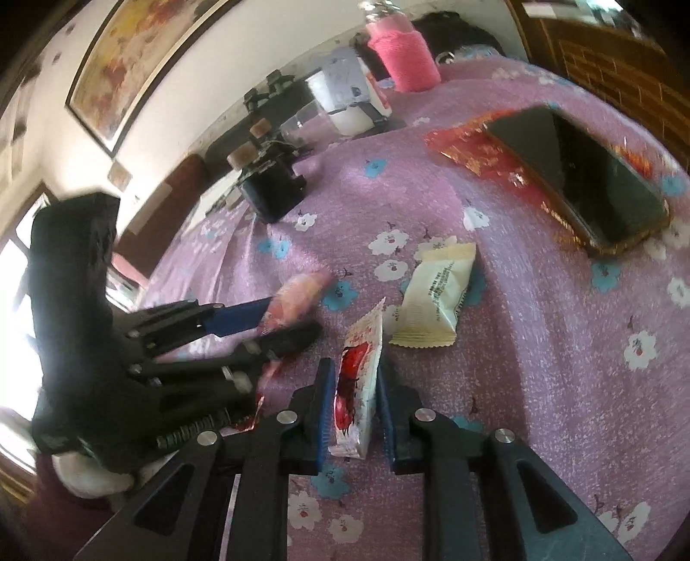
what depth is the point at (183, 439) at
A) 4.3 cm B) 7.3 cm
B)
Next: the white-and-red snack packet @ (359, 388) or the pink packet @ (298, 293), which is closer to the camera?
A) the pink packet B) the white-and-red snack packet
B)
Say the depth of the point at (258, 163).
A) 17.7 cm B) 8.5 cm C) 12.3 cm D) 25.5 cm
D)
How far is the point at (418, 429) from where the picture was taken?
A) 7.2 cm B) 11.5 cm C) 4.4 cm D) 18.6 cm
A)
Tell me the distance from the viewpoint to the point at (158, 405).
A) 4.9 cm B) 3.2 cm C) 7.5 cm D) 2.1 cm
C)
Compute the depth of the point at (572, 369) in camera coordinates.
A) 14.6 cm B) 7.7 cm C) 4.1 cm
B)
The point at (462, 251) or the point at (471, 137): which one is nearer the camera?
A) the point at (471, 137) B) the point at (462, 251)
B)
